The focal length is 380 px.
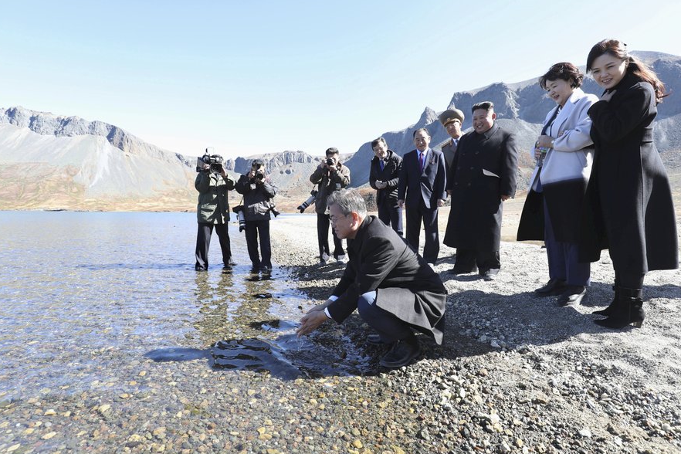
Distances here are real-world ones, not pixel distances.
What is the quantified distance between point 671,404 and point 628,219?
5.34 ft

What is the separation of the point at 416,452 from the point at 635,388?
183cm

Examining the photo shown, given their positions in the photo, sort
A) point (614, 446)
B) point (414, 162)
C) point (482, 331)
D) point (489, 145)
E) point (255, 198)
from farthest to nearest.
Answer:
point (255, 198) → point (414, 162) → point (489, 145) → point (482, 331) → point (614, 446)

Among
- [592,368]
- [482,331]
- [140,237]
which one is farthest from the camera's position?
[140,237]

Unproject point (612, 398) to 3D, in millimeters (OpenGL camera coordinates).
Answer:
(2092, -1312, -2950)

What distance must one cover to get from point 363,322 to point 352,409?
2262mm

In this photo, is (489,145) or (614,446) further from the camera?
(489,145)

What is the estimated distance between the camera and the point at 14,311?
20.7 feet

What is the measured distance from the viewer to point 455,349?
415 cm

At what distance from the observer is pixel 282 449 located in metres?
2.66

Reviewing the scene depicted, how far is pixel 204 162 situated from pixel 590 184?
25.4ft

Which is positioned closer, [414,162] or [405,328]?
[405,328]

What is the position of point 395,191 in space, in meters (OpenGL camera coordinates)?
(1.22, 0.79, -8.38)

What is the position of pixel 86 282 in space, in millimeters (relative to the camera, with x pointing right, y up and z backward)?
(-5930, -1286, -9003)

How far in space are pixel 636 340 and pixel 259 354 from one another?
12.4 feet

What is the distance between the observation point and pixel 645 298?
463 centimetres

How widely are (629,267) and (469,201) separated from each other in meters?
2.84

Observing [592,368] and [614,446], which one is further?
[592,368]

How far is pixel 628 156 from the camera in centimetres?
364

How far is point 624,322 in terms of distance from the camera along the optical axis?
379 cm

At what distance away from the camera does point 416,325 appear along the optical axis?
11.7 ft

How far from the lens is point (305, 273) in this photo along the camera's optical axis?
31.1ft

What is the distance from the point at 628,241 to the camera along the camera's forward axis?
141 inches
